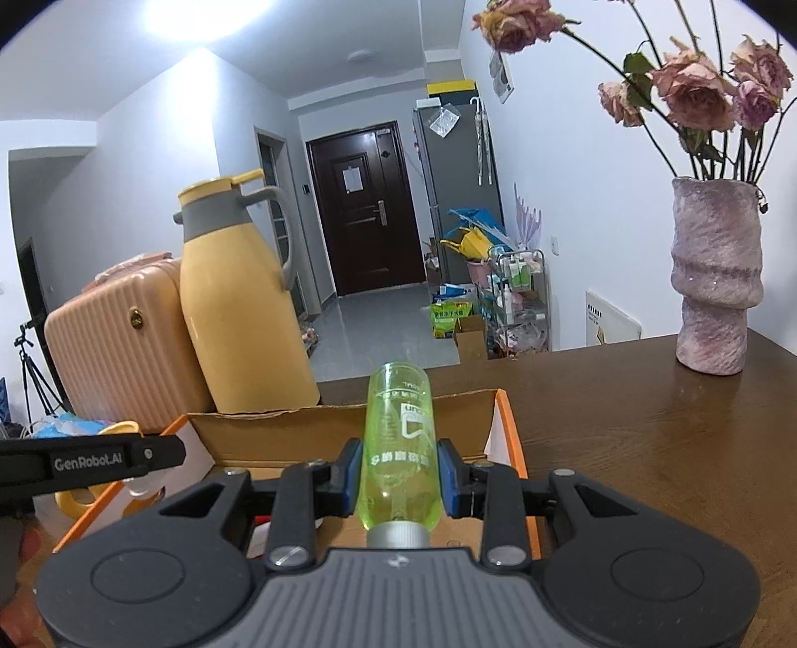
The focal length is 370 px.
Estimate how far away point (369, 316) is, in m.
3.81
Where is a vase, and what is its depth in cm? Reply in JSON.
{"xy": [712, 340], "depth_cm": 33.3}
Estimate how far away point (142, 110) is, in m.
1.97
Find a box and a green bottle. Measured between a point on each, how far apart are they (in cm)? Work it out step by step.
Box: pixel (468, 331), depth ≈ 208.4 cm
Green bottle: pixel (399, 505), depth ≈ 10.9 cm
Offset across the image ≈ 44.2 cm
Depth offset = 208.4 - 10.9 = 197.5 cm
Distance = sqrt(offset across the image^2 + depth offset^2) = sqrt(44.2^2 + 197.5^2) = 202.4 cm
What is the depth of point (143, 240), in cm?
241.7
